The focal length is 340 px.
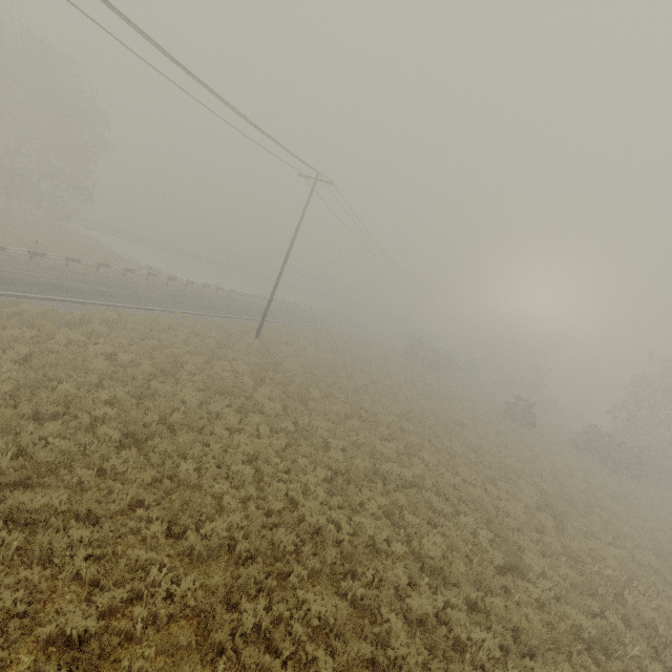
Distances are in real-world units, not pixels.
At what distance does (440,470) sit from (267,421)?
26.7 feet

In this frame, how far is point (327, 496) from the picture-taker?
33.8ft

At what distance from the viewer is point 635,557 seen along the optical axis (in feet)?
45.7

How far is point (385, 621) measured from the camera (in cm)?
717

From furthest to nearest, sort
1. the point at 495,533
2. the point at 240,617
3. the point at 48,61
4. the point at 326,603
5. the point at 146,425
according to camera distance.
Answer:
1. the point at 48,61
2. the point at 495,533
3. the point at 146,425
4. the point at 326,603
5. the point at 240,617

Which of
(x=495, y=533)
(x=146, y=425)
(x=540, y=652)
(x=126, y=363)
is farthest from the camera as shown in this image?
(x=126, y=363)

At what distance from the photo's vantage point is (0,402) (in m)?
8.71

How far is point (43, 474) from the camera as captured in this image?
725 centimetres

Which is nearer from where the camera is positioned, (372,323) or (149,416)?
(149,416)

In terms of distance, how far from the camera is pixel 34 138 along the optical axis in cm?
3195

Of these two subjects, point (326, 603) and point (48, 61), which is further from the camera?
point (48, 61)

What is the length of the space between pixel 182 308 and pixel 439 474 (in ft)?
66.2

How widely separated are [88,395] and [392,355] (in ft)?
114

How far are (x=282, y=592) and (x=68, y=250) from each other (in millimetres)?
32197

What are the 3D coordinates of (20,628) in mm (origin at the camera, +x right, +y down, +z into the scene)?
(-4538, 4205, 4832)

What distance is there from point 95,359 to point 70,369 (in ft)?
4.13

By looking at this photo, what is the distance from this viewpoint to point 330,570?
759cm

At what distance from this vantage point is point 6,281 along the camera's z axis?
16.1 m

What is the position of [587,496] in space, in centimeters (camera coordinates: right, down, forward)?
(1401, 892, 1872)

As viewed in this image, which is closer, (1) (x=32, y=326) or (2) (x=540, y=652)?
(2) (x=540, y=652)

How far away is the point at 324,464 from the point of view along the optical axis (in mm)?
11508

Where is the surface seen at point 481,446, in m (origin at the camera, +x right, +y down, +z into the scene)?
(8.57, 6.53, 19.80)
